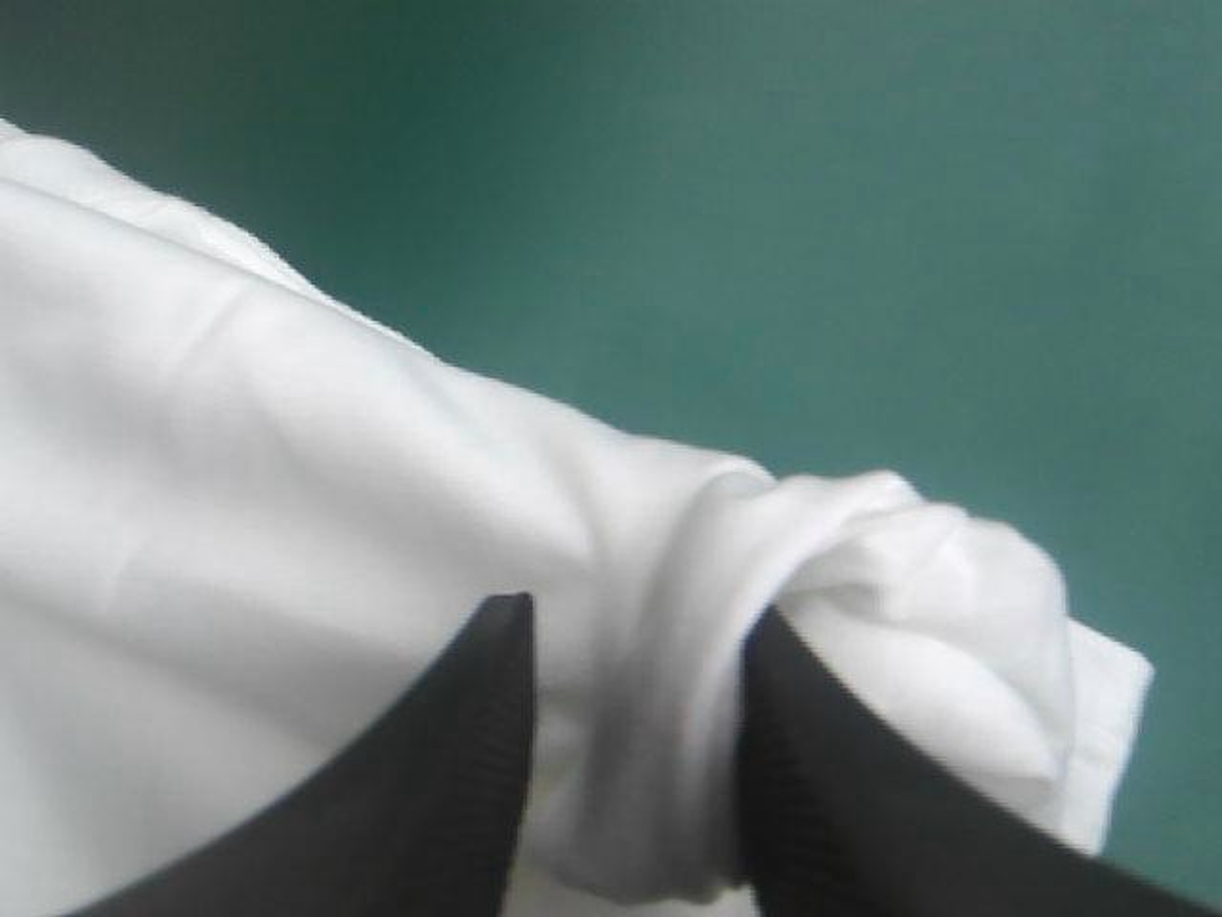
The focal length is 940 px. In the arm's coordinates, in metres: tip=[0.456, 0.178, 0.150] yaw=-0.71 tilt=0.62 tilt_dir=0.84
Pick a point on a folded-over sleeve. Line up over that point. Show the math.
Folded-over sleeve: pixel (264, 501)
Going straight down, the gripper lands at: (618, 662)
Offset right in the picture ≈ -0.056 m
Offset up in the picture ≈ 0.023 m
Picture right, in the arm's axes = (cos(yaw), sin(yaw)) = (cos(-0.71), sin(-0.71)) = (0.758, -0.652)
Picture up, in the arm's axes = (-sin(yaw), cos(yaw)) = (0.652, 0.758)
Move = offset right × picture right + offset up × picture up = -0.056 × (0.758, -0.652) + 0.023 × (0.652, 0.758) = (-0.027, 0.054) m
Target = tip + move = (0.456, 0.178) + (-0.027, 0.054) = (0.429, 0.232) m
Distance to move = √((-0.027)² + 0.054²) = 0.060 m
Already lined up (within 0.02 m)? 0.060 ≥ 0.02, so no
